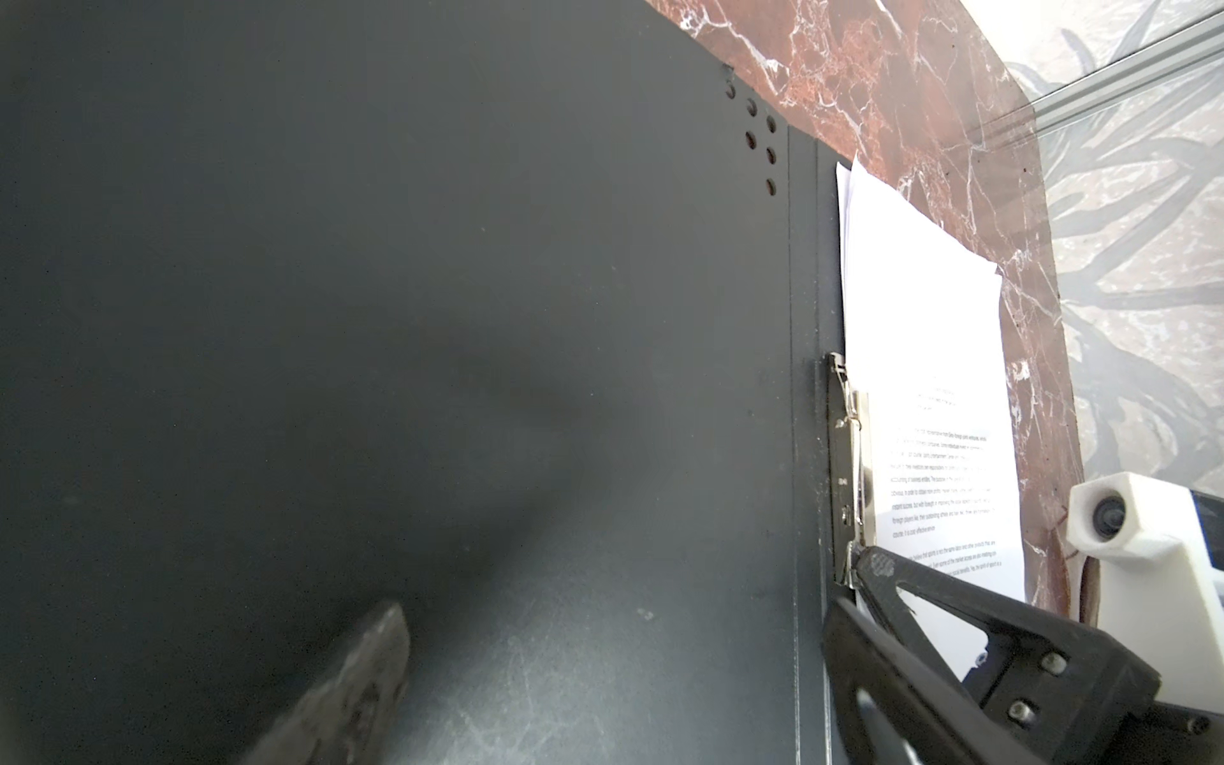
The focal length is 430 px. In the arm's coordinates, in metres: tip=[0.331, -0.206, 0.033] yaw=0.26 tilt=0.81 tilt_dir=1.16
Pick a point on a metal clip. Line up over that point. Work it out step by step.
Metal clip: at (848, 402)
Spot straight below the gripper: (550, 594)
Offset right in the picture ≈ 0.151 m
Offset up in the picture ≈ 0.056 m
Picture right, in the arm's axes = (cos(yaw), sin(yaw)) = (cos(0.26), sin(0.26)) = (0.966, 0.257)
Picture up, in the arm's axes = (-sin(yaw), cos(yaw)) = (-0.257, 0.966)
Move = offset right × picture right + offset up × picture up = 0.151 × (0.966, 0.257) + 0.056 × (-0.257, 0.966) = (0.131, 0.093) m
New position = tip + move = (0.331, -0.206) + (0.131, 0.093) = (0.462, -0.113) m
Length of the move = √(0.131² + 0.093²) = 0.161 m
Lined up already (within 0.02 m)? 0.161 ≥ 0.02, so no
